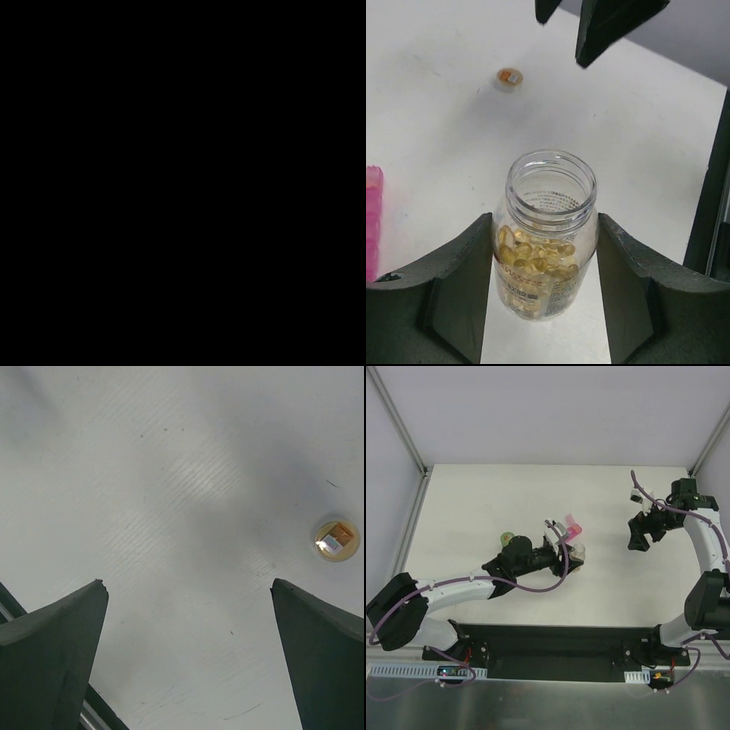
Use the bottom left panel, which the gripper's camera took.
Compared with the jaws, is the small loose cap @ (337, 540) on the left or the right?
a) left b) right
b
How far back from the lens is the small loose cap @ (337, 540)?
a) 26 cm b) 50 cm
a
